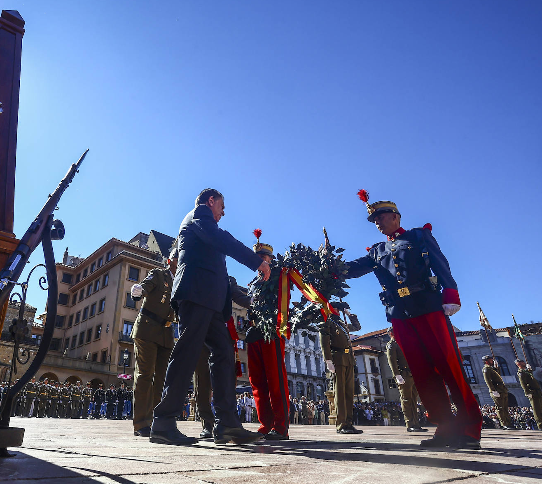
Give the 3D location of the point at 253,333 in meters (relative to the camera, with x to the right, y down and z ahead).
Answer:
(-0.23, 1.25, 5.06)

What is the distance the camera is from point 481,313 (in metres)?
31.0

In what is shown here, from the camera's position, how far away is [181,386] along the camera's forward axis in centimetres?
312

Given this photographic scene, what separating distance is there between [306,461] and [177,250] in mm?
2691

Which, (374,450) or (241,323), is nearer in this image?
(374,450)

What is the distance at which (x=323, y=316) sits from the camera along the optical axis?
4.90 m

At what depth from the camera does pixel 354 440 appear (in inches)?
153

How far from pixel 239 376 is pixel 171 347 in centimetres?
103

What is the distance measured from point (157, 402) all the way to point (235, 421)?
7.32 ft

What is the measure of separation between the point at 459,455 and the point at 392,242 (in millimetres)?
2310

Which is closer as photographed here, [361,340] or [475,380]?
[475,380]

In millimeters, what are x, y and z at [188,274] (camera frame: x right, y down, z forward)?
(-768, 302, 3438)

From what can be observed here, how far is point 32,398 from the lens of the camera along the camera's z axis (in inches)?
760

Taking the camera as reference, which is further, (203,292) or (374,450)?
(203,292)

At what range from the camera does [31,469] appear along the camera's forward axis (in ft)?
5.16

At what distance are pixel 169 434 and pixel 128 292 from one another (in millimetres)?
35989

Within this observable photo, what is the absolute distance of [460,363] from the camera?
357 centimetres

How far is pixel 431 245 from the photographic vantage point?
396 cm

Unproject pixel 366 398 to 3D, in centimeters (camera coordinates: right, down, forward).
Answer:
(1285, 2104, 4927)

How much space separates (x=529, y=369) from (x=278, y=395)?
1008 centimetres

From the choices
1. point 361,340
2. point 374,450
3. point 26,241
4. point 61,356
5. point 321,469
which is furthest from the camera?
point 361,340

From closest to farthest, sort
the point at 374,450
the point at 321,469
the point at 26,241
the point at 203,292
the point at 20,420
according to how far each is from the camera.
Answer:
the point at 321,469, the point at 26,241, the point at 374,450, the point at 203,292, the point at 20,420

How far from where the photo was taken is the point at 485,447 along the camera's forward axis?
3226 millimetres
